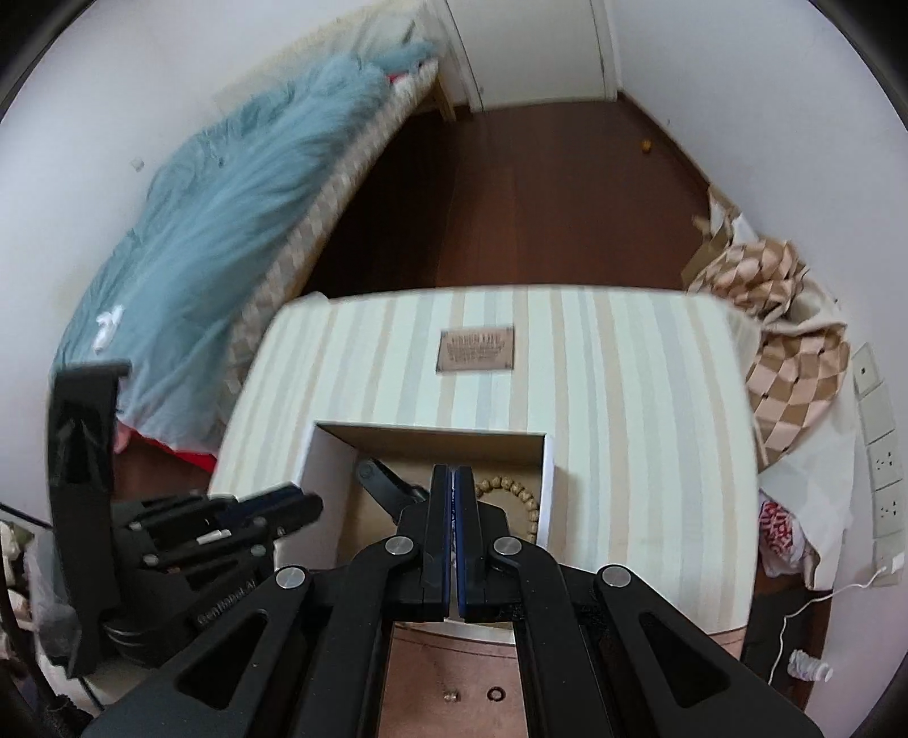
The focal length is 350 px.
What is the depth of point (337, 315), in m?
0.41
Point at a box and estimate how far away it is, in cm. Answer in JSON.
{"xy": [351, 521], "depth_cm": 28.4}
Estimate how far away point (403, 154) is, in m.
1.58
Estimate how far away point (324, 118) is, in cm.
62.5
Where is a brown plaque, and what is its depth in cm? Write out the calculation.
Location: (465, 349)
Edges: (439, 350), (514, 347)
Size in pixels = sqrt((514 - 439)**2 + (350 - 347)**2) = 75 px
Real size ~ 7.3 cm
Distance = focal length * real size / size in pixels = 350 * 7.3 / 75 = 34.1 cm
